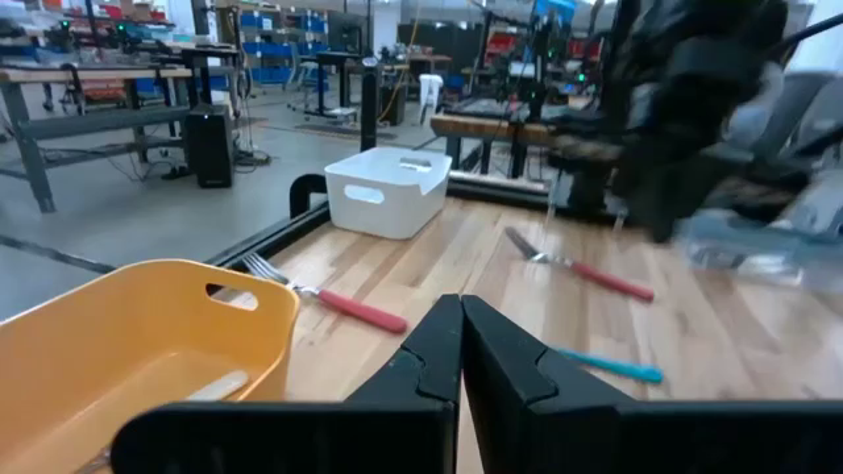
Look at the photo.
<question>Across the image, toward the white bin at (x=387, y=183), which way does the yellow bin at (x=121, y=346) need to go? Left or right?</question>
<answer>right</answer>
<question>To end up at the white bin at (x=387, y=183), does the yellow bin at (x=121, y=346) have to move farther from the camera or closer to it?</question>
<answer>farther</answer>
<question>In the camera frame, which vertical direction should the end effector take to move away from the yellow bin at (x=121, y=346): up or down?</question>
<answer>up</answer>
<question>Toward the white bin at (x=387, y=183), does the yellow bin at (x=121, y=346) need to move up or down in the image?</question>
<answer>up</answer>
